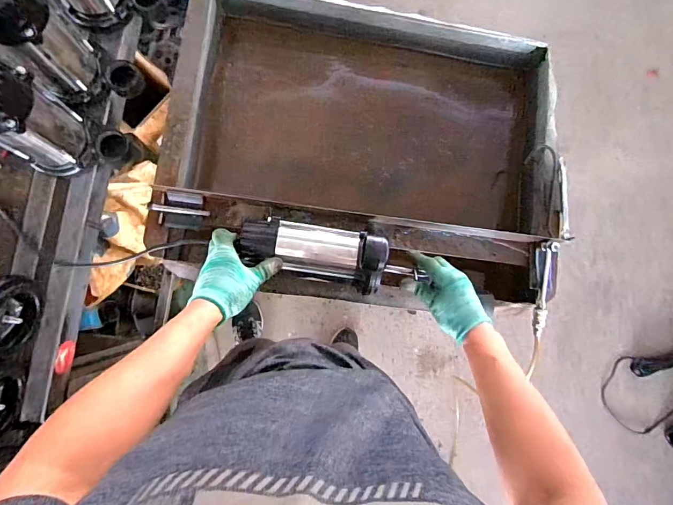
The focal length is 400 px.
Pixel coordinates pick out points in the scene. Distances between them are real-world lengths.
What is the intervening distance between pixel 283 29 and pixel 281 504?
83.5cm

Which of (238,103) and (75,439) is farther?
(238,103)

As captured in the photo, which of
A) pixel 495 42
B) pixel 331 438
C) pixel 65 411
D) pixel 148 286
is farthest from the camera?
pixel 148 286

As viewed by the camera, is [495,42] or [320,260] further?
[495,42]

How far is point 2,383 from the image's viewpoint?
62.1 centimetres

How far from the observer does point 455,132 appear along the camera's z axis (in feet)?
2.951

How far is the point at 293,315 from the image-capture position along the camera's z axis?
1.446 meters

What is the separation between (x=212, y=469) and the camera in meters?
0.289

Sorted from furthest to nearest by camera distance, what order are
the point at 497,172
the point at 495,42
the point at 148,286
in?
the point at 148,286
the point at 497,172
the point at 495,42

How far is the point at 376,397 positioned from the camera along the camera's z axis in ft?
1.453

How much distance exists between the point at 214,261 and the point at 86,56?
1.400 feet

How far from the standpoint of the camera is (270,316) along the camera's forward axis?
1.453 metres

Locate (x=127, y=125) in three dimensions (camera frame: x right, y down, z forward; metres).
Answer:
(-0.654, -0.402, 1.253)

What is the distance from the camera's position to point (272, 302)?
4.746ft

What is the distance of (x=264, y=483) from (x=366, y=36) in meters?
0.822

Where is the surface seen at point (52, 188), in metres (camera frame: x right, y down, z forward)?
(-0.488, -0.111, 0.692)

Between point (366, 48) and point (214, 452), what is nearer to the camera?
point (214, 452)

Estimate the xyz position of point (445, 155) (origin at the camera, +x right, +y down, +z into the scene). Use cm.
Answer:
(25.3, -22.6, 91.2)

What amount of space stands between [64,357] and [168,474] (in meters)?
0.522

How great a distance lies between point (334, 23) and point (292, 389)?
0.728 meters

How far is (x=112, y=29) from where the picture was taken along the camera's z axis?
2.323 feet

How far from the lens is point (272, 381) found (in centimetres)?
42.6
